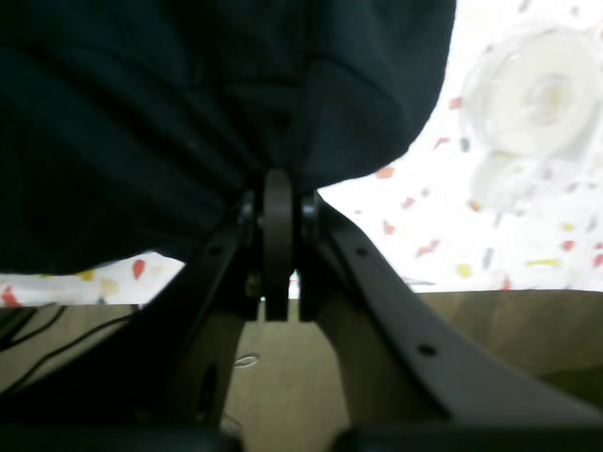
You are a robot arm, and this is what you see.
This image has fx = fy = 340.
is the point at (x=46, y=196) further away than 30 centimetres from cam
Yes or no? no
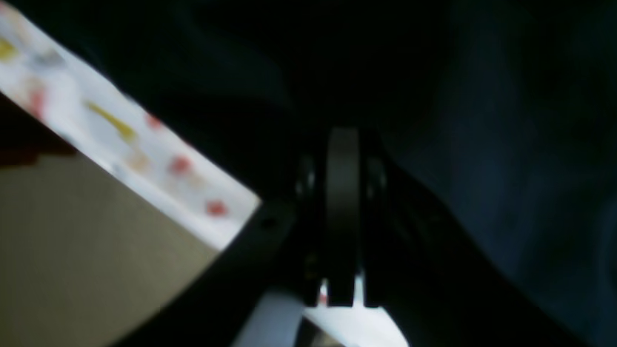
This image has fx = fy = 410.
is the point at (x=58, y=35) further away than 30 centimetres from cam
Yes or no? no
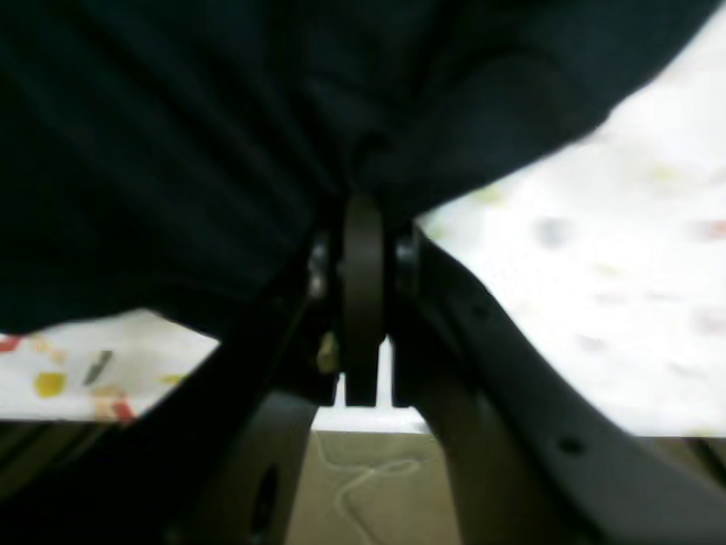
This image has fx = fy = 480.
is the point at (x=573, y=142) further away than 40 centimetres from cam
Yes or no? no
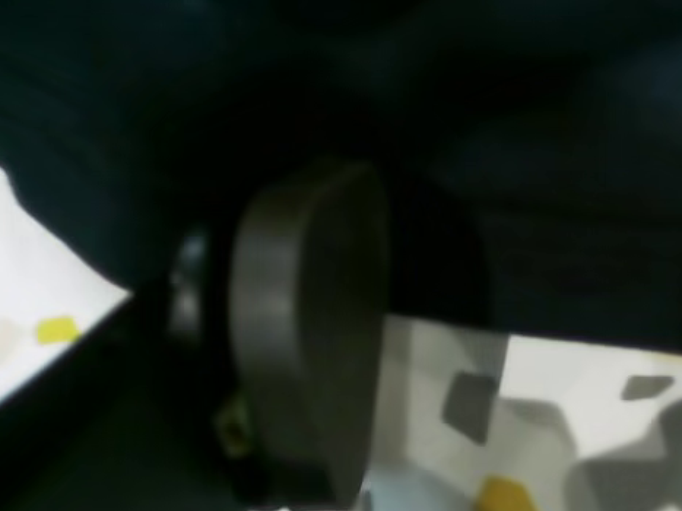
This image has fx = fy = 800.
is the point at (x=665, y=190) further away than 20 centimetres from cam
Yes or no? no
